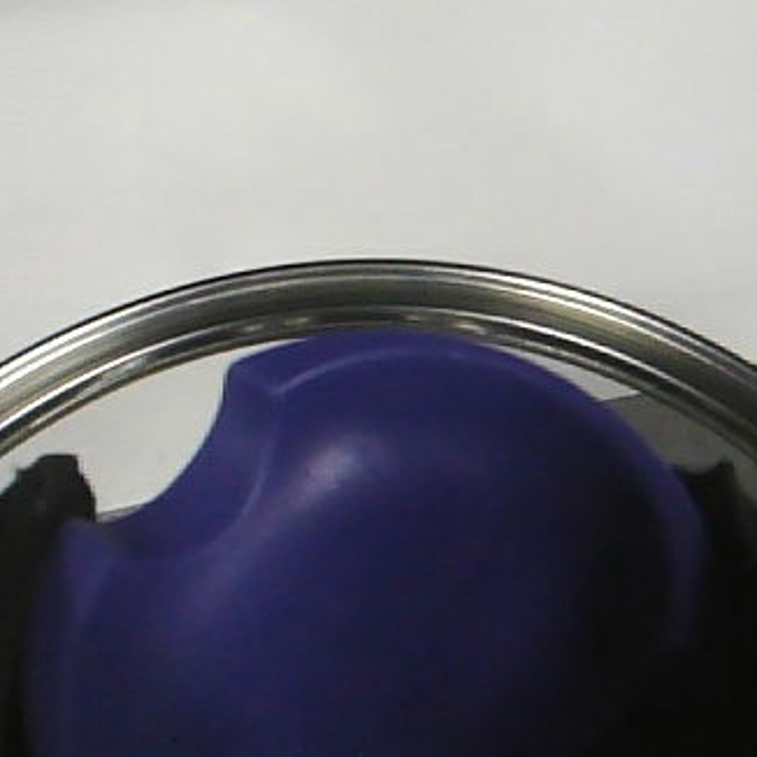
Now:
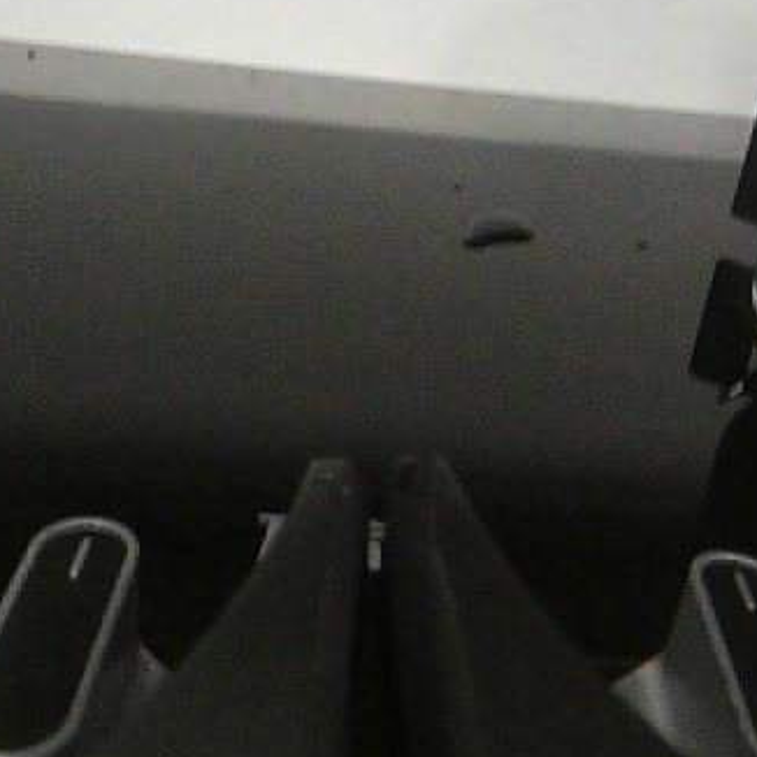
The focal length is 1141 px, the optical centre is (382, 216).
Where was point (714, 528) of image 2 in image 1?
out of view
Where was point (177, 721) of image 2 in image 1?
on the gripper
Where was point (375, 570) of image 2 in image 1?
on the gripper
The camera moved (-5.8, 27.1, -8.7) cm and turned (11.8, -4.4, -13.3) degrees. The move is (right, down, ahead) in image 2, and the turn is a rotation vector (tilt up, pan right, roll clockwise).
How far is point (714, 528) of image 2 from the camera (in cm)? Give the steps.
In image 1: out of view, so can't triangulate
Estimated depth ~ 25.6 cm
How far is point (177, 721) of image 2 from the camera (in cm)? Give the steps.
In image 1: it moves with the camera, so can't triangulate
Estimated depth ~ 6.9 cm
